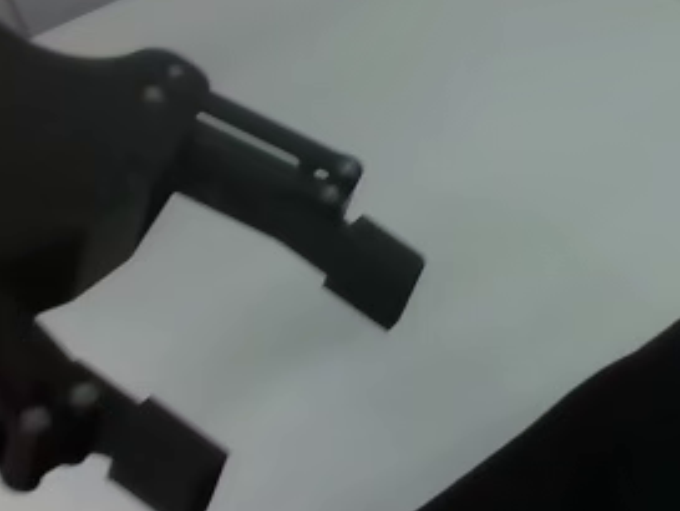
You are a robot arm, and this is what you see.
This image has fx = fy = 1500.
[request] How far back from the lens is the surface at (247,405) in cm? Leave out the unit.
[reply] 48.1
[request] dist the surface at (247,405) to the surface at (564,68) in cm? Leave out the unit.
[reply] 20.1
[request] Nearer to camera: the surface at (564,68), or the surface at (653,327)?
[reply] surface at (653,327)
